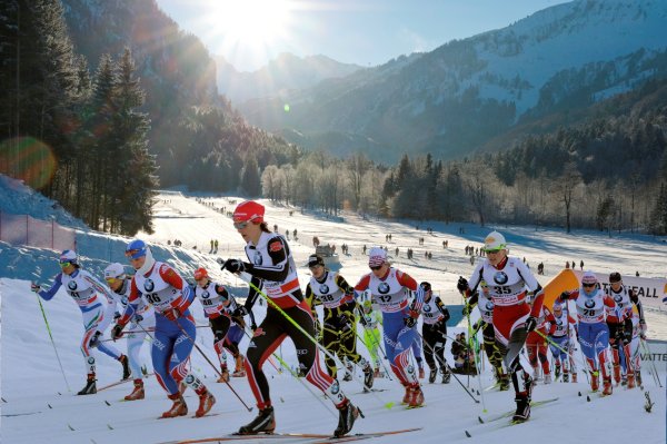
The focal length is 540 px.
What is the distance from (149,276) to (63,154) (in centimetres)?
3271

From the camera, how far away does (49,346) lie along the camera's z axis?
14133 mm

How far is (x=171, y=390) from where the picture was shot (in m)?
7.74

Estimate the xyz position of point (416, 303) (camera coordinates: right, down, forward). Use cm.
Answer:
(138, 135, 894)

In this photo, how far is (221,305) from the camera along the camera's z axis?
13.0 m

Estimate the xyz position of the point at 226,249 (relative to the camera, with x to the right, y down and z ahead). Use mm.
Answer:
(-10810, 2800, 54188)

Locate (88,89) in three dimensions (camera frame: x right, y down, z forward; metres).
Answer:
(-22.16, -11.96, 48.62)

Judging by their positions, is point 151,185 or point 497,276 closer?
point 497,276

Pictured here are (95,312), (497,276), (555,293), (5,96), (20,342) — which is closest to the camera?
(497,276)

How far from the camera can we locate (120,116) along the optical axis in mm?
41188

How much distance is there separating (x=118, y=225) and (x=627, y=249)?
61.2m

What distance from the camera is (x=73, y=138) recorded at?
36469mm

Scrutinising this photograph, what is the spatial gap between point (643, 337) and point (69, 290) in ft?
44.8

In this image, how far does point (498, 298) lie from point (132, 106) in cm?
4064

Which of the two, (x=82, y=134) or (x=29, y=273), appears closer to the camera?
(x=29, y=273)

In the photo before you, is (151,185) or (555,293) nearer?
(555,293)

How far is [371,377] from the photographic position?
1034 centimetres

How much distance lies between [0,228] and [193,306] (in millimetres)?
8526

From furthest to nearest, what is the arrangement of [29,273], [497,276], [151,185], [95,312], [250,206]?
[151,185] > [29,273] > [95,312] > [497,276] > [250,206]

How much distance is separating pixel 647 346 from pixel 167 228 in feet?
204

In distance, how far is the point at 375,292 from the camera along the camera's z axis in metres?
9.07

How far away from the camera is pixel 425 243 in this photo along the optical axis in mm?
69750

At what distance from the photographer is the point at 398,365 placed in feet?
27.9
